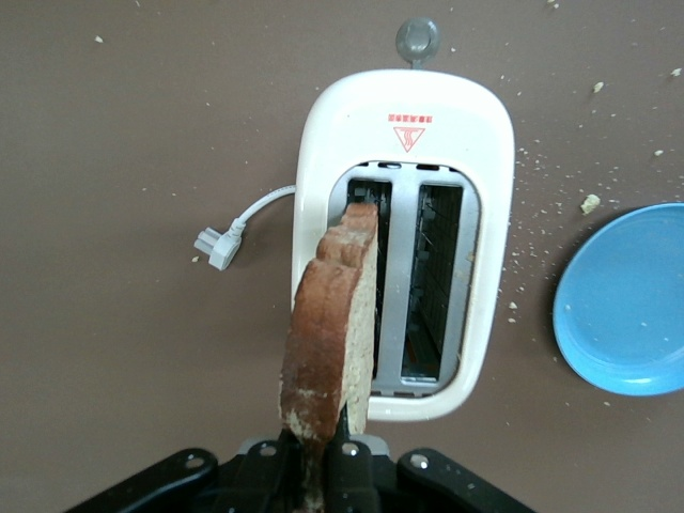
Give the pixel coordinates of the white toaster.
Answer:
(402,161)

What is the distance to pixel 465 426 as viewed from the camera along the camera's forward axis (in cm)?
46.4

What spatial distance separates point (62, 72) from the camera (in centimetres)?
36.9

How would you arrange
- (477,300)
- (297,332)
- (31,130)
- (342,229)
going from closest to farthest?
(297,332) < (342,229) < (477,300) < (31,130)

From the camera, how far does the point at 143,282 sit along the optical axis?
42.1 centimetres

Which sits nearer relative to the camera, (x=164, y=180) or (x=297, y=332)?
(x=297, y=332)

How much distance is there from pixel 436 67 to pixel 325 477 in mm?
356

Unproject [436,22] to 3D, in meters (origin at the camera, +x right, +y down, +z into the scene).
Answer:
(0.079, -0.207, 0.358)

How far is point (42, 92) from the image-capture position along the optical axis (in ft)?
1.223

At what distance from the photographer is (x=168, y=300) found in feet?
1.396

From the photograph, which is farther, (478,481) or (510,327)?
(510,327)

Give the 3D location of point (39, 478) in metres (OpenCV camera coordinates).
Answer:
(-0.362, 0.256, 0.486)

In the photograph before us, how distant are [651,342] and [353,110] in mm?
410

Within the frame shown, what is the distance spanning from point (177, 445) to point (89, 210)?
0.277m

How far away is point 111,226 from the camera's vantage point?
405 mm

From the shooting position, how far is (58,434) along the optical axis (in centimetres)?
46.9

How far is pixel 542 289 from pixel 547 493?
25.9 cm

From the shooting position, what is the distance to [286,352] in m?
0.125
